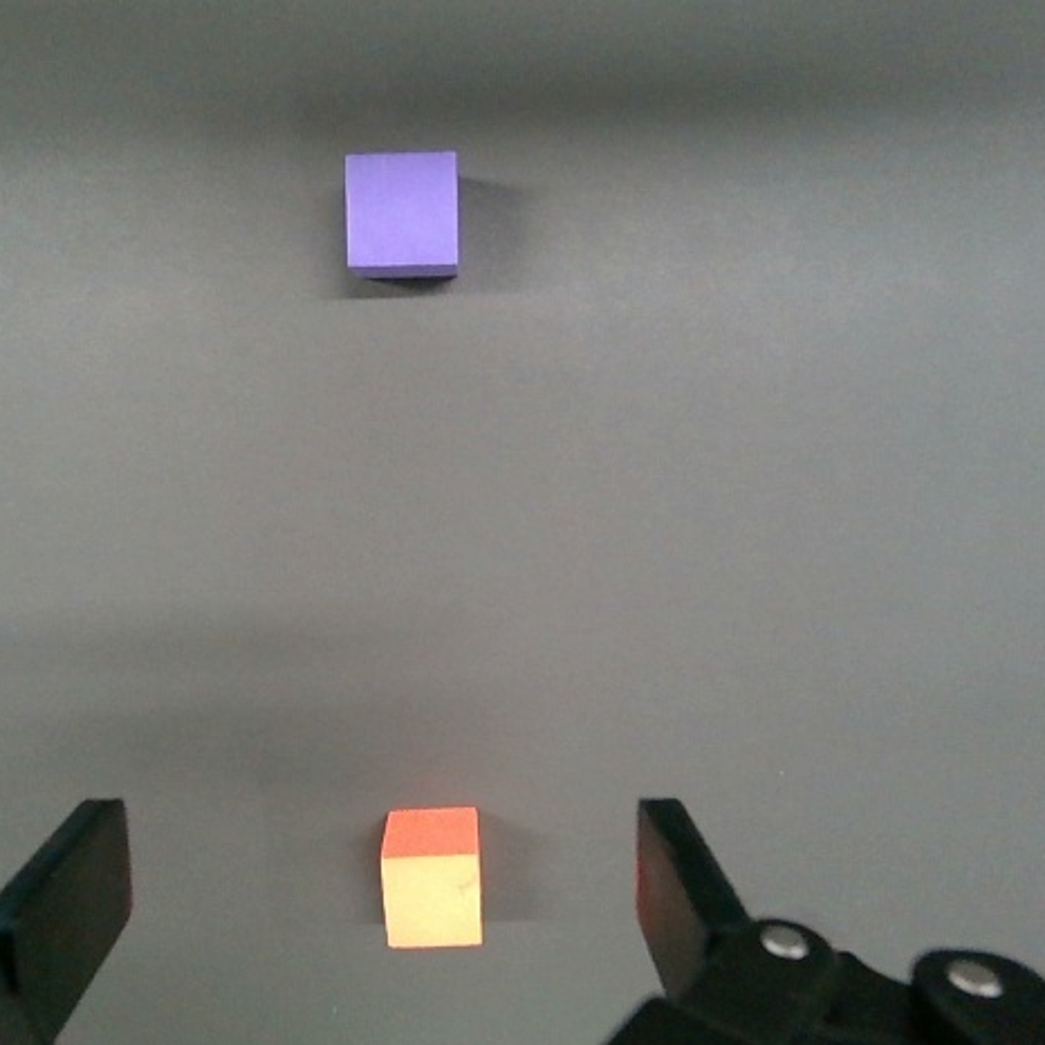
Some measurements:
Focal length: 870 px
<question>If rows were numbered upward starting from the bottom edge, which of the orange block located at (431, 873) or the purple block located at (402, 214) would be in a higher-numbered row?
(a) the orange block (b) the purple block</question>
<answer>b</answer>
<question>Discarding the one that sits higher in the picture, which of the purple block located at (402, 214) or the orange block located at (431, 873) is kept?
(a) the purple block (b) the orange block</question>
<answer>b</answer>
